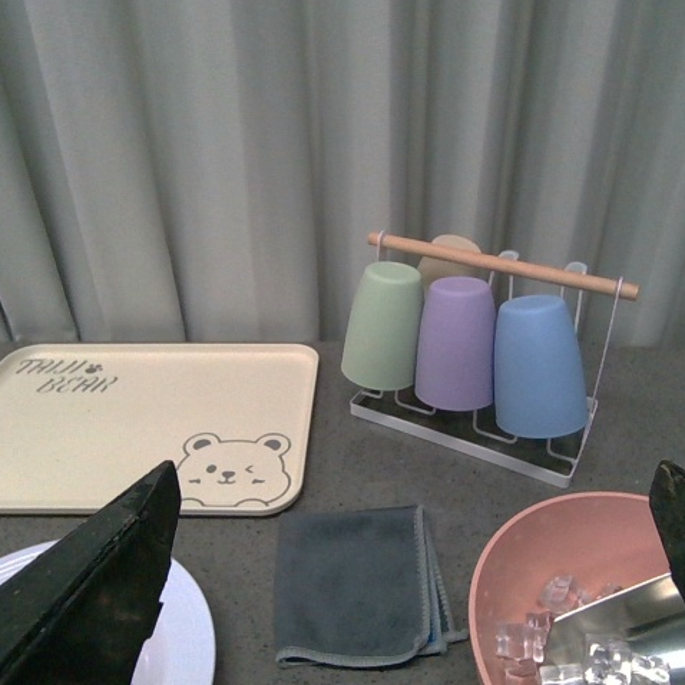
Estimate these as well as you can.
Input: Does the pink bowl at (596, 538) lie closer than 20 inches to the tips of the claw?
Output: yes
Input: Is the plate at (179, 652) within a radius of 20 inches around the gripper fingertips?
Output: yes
